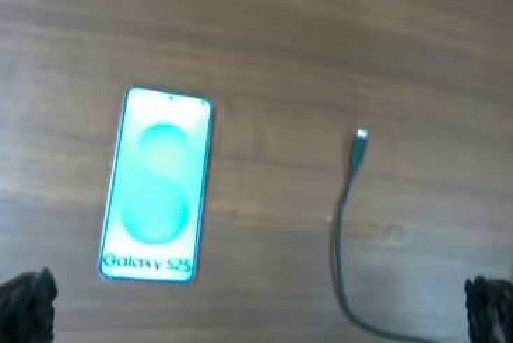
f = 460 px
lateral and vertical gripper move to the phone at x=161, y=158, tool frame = Left: 8.4 centimetres / down: 9.9 centimetres.
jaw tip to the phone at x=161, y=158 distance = 27.2 centimetres.
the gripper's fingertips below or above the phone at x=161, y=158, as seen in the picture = Below.
